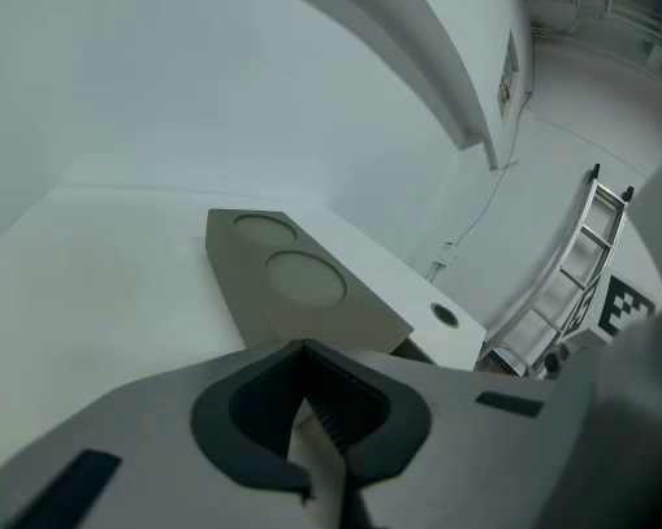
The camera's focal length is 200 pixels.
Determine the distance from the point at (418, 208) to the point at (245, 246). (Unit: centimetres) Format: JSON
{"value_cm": 126.8}

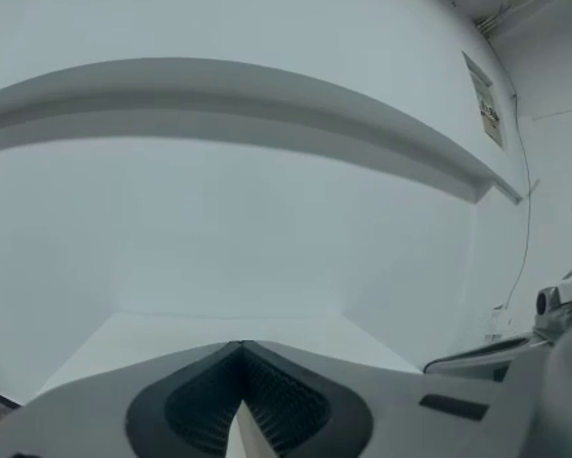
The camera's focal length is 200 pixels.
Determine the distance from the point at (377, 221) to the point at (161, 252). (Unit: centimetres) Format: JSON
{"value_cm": 77.4}

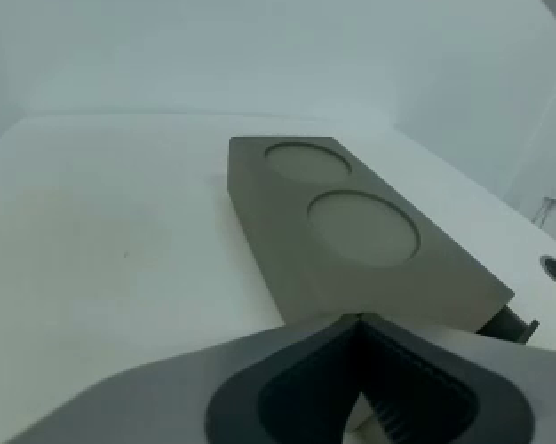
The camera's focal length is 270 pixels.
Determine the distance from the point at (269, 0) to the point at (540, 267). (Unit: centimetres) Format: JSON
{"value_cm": 60.1}

